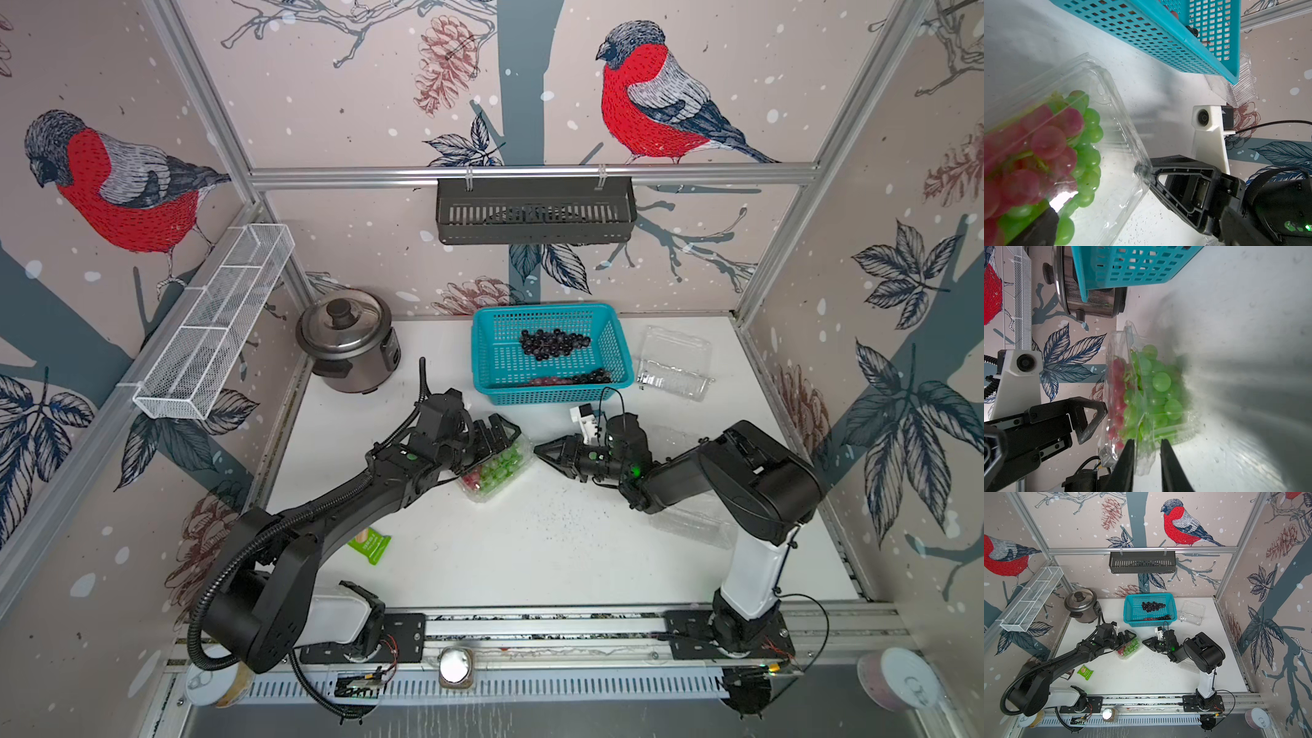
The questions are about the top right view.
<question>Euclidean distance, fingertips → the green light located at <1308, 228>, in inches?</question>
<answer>7.9 in.</answer>
